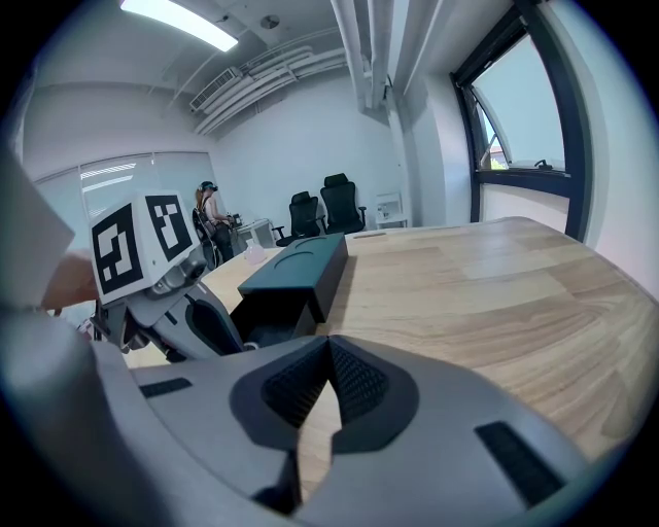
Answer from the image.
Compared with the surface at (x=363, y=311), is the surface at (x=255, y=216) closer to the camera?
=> no
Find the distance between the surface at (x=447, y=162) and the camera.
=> 38 in
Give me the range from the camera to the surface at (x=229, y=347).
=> 6 in
